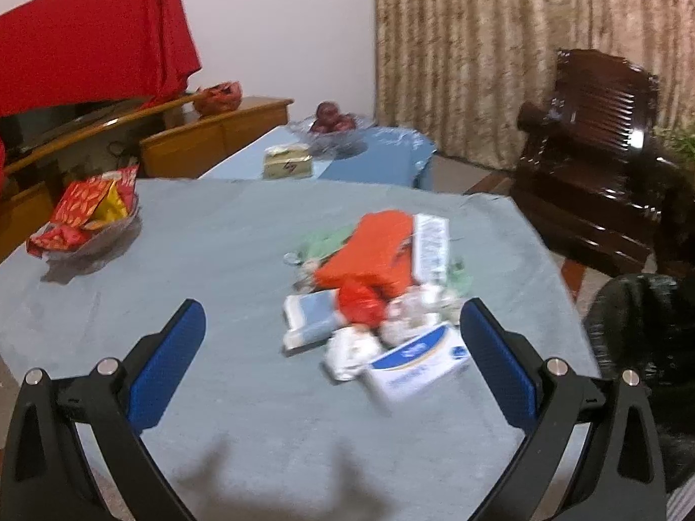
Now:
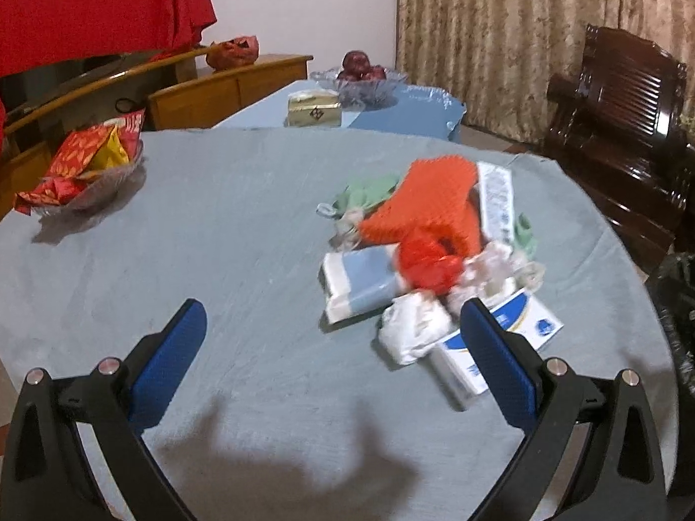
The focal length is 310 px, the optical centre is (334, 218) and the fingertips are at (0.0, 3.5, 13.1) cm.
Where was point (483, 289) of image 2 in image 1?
[408, 323]
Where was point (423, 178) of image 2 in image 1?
[367, 231]
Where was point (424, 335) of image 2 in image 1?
[357, 358]
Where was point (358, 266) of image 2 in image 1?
[311, 305]
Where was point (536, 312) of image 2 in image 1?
[452, 341]
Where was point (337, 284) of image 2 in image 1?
[296, 320]
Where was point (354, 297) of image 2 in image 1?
[305, 329]
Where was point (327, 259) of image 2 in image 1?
[289, 300]
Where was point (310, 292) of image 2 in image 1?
[275, 326]
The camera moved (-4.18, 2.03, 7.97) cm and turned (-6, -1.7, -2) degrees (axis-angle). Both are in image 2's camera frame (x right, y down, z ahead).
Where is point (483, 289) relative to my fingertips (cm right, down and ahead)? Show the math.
Same point in image 1: (408, 323)
Lens distortion: too large to triangulate
Depth ~ 23.1 cm
Right of the camera ~ 12.4 cm
Down from the camera ~ 6.0 cm
Offset = (right, down, depth) - fingertips = (12.4, 6.0, 23.1) - (0.0, 3.5, 13.1) = (12.4, 2.5, 10.0) cm
Between the fingers? no
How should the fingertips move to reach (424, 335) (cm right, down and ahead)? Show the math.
Same point in image 1: (357, 358)
Lens distortion: too large to triangulate
Depth ~ 21.2 cm
Right of the camera ~ 6.7 cm
Down from the camera ~ 8.7 cm
Offset = (right, down, depth) - fingertips = (6.7, 8.7, 21.2) - (0.0, 3.5, 13.1) = (6.7, 5.2, 8.1) cm
Between the fingers? no
